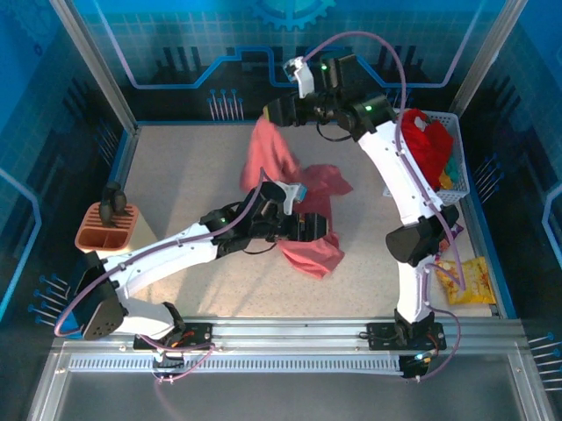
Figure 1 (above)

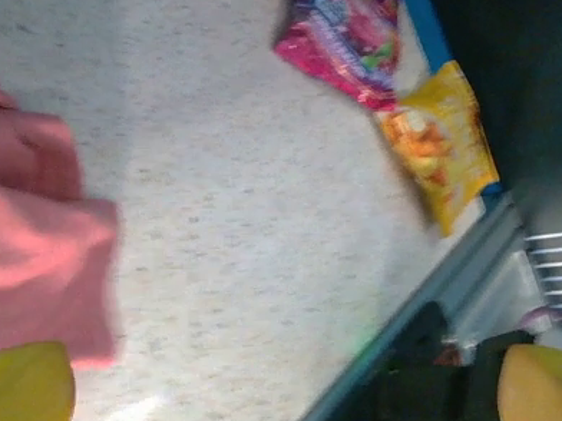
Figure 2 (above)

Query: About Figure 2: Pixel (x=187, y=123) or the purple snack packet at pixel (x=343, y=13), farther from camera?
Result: the purple snack packet at pixel (x=343, y=13)
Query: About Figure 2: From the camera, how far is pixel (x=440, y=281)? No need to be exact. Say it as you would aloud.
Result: five hundred twenty-one millimetres
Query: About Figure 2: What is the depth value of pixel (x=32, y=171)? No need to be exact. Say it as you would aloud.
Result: two hundred sixty-two millimetres
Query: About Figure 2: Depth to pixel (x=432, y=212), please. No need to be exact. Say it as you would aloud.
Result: five hundred thirty millimetres
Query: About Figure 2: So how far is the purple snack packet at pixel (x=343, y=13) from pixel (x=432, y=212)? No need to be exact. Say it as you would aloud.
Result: two hundred ten millimetres
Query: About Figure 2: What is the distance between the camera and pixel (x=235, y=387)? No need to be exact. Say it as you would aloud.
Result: three hundred forty-nine millimetres
